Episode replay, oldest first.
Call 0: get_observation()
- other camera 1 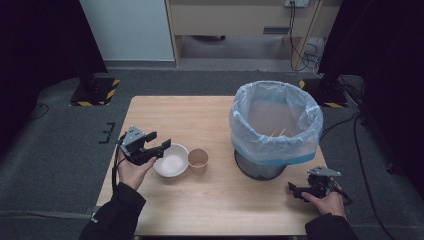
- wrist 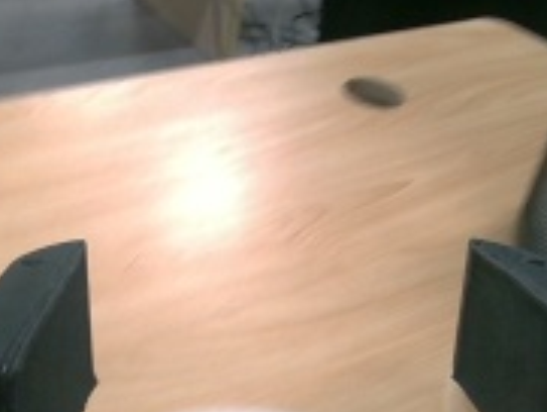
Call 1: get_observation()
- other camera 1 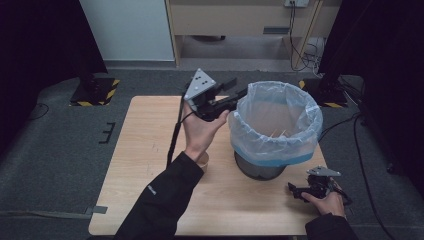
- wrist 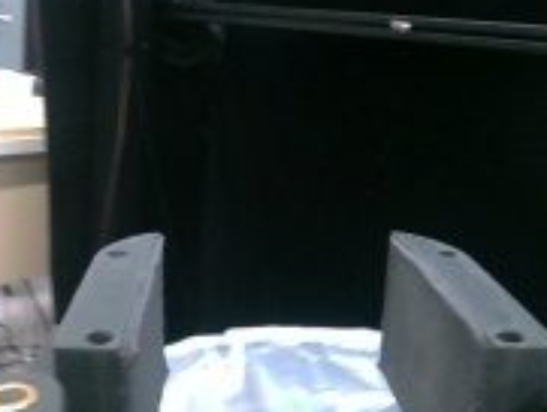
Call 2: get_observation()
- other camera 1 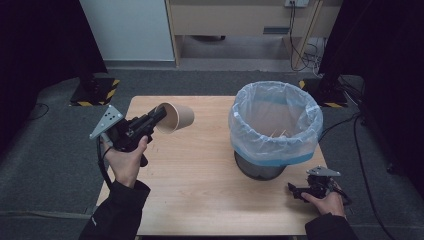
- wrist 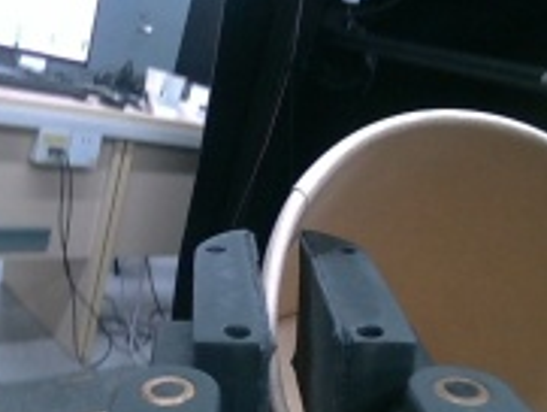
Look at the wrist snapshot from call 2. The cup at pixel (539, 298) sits 17.1 cm from the camera.
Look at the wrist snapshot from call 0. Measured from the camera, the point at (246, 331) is 31.4 cm away.
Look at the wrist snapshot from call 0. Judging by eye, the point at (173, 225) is 36.9 cm from the camera.
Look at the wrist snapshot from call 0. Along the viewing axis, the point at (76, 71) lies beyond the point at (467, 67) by 111.2 cm.
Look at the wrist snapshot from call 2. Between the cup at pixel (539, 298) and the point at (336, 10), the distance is 151.6 cm.
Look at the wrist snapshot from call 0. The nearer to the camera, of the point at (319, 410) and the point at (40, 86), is the point at (319, 410).
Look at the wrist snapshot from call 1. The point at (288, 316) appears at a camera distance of 140.6 cm.
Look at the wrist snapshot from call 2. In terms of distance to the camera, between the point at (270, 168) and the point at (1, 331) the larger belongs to the point at (1, 331).
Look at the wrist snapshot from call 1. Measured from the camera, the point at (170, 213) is 151.0 cm away.
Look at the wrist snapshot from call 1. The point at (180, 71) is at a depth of 146.2 cm.
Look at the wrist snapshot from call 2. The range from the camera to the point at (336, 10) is 160.6 cm.
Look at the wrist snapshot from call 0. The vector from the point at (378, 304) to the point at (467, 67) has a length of 34.7 cm.
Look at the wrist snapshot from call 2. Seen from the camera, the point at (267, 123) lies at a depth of 157.5 cm.
